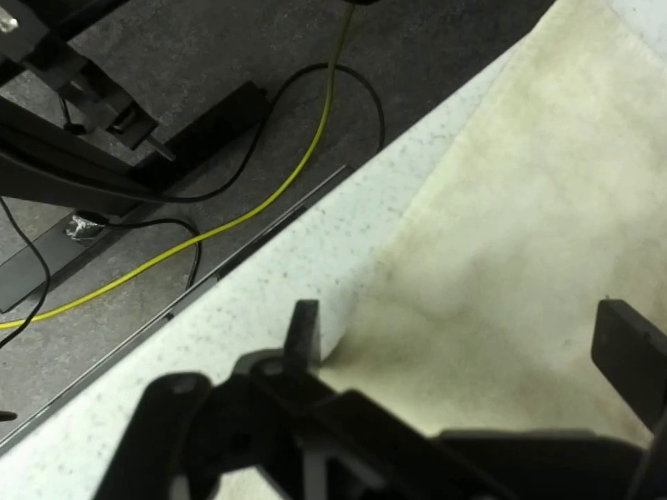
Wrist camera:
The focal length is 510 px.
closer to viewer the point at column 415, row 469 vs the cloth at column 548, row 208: point at column 415, row 469
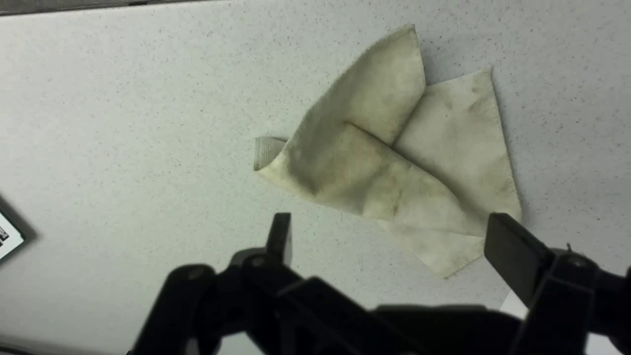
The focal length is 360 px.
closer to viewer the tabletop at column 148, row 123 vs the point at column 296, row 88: point at column 296, row 88
